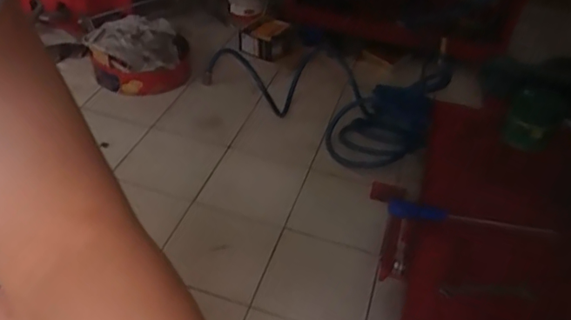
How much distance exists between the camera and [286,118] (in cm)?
126.5

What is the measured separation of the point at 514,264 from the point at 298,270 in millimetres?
381

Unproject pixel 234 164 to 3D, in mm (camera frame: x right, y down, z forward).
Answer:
(-111, 10, 1159)

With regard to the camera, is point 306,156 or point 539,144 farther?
point 306,156

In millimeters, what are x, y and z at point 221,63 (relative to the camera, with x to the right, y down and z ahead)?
(-151, -229, 1256)

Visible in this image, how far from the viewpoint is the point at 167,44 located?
4.369ft

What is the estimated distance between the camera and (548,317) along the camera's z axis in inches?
27.61

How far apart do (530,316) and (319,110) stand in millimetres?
700

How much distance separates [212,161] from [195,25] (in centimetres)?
49.6

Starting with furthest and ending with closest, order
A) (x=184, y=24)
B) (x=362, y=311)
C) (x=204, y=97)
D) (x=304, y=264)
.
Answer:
(x=184, y=24), (x=204, y=97), (x=304, y=264), (x=362, y=311)

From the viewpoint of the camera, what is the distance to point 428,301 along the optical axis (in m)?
0.75

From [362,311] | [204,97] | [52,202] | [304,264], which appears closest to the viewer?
[52,202]

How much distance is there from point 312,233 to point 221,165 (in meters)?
0.26

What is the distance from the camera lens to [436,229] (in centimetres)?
94.0

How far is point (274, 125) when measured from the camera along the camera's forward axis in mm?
1257

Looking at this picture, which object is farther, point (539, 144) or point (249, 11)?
point (249, 11)

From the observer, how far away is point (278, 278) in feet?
3.30

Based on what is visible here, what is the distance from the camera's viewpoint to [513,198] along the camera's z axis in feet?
3.04

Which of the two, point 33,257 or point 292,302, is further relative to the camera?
point 292,302

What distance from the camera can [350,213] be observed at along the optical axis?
1.10m

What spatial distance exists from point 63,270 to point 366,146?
3.230 feet

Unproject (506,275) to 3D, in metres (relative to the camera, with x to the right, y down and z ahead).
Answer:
(0.371, 0.194, 0.894)

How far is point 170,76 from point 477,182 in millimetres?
721
